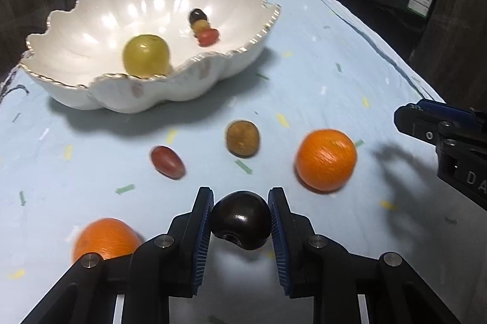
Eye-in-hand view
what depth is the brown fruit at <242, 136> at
The camera is 18 cm from the brown fruit at <242, 136>.

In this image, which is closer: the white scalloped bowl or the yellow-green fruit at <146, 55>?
The nearer one is the yellow-green fruit.

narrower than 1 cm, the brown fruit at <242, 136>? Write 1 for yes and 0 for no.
0

